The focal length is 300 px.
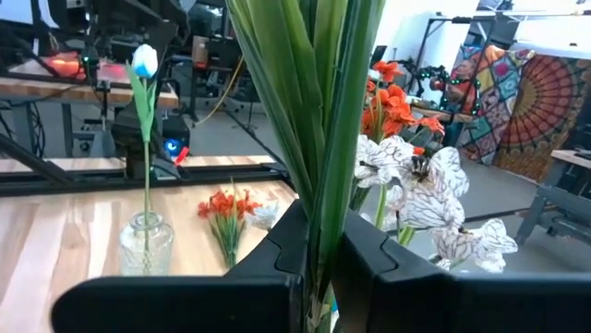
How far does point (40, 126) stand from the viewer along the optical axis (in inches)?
57.16

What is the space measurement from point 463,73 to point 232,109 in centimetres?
336.7

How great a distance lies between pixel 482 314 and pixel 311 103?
6.4 centimetres

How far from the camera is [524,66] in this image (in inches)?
161.56

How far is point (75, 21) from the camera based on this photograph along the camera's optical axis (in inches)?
14.01

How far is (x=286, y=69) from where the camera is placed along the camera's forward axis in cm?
8.5

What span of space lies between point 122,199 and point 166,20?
15.23 inches

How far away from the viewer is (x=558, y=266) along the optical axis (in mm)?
2261

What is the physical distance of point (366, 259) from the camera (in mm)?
65

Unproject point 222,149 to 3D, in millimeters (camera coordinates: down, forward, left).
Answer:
(-161, 3421, 822)

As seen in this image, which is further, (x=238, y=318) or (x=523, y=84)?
(x=523, y=84)

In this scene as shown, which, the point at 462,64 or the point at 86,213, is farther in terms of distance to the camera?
the point at 462,64

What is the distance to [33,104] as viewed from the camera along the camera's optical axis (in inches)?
54.98

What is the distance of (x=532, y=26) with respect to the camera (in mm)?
4065

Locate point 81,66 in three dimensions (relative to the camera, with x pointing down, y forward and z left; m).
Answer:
(-0.488, 1.495, 1.069)

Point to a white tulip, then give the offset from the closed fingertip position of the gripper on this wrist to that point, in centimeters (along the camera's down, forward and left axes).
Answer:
(144,59), offset (-16.3, 30.6, 21.9)

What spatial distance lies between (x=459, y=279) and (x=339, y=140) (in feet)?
0.171

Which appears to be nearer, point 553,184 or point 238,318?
point 238,318
